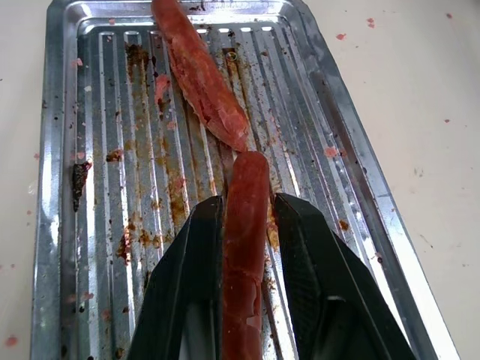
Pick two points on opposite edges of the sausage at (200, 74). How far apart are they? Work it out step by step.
Actual span ≈ 2.2 cm
Edge pixels: (179, 86), (216, 66)
Apparent span = sqrt((216 - 179)^2 + (86 - 66)^2) = 42 px
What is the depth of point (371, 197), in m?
0.143
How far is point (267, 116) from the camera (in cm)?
16.6
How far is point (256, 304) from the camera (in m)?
0.093
